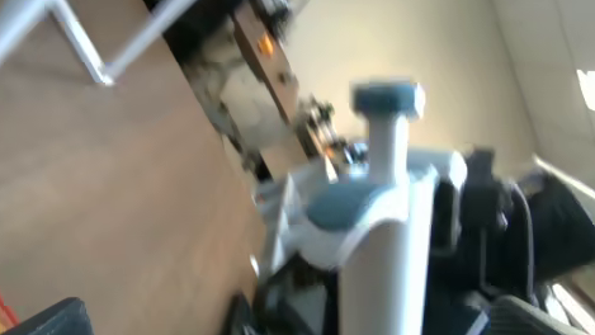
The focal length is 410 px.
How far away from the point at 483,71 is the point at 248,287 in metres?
3.48

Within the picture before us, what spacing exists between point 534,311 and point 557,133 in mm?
4022

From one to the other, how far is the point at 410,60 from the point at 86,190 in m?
3.43

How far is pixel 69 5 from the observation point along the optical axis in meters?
0.59

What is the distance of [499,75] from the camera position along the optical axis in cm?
363.3

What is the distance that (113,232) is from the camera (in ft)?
1.55

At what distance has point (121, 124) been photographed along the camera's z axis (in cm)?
59.1

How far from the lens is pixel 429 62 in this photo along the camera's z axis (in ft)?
11.66

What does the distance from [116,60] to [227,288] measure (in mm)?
400

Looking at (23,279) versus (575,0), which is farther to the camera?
(575,0)

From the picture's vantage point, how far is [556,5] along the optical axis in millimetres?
2918

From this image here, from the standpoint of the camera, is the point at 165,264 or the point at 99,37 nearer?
the point at 165,264

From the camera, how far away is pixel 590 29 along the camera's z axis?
2741 mm

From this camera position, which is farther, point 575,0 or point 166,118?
point 575,0

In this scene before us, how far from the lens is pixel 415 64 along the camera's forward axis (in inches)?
139.61

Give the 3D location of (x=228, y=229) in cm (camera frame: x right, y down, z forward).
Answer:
(-13.4, 12.1, 80.0)

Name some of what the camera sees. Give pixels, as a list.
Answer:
- pipette (383, 245)

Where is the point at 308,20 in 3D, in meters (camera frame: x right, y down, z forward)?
(0.091, -1.198, 3.382)
